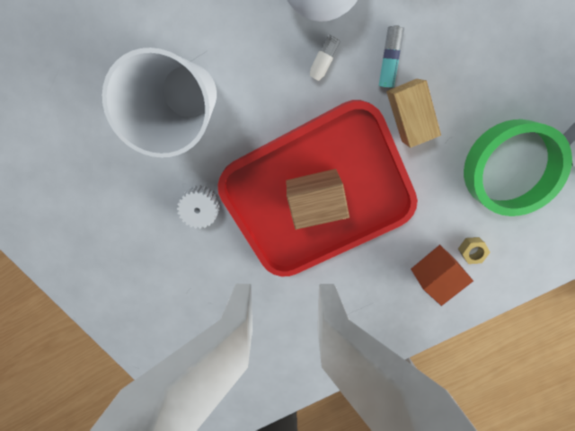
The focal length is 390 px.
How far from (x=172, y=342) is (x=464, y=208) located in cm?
37.0

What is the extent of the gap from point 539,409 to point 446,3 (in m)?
2.080

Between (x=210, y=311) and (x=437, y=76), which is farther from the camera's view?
(x=210, y=311)

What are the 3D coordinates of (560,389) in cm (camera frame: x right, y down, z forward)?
(121.7, 77.6, 175.9)

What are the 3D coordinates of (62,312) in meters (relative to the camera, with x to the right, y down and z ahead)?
(-0.898, 0.389, 1.572)

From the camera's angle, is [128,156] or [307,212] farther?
[128,156]

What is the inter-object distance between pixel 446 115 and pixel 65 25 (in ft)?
1.172

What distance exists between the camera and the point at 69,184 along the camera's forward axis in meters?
0.402

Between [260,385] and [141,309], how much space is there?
0.181 metres

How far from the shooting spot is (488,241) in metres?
0.432

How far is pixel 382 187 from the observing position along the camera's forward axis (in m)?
0.404

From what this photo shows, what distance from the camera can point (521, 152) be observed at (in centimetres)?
39.5

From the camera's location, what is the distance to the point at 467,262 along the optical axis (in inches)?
16.78

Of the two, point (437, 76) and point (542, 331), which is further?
point (542, 331)

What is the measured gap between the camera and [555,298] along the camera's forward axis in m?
1.575

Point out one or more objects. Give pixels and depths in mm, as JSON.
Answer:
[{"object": "cup", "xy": [158, 101], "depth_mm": 353}, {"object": "gear", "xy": [199, 206], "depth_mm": 390}, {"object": "block", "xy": [316, 198], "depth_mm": 353}, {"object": "tray", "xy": [313, 151], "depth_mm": 389}, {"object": "battery", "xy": [391, 56], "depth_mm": 346}, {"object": "plug", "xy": [324, 57], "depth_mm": 345}]

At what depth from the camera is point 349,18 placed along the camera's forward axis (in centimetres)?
34.7

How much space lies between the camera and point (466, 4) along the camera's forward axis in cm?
34.4
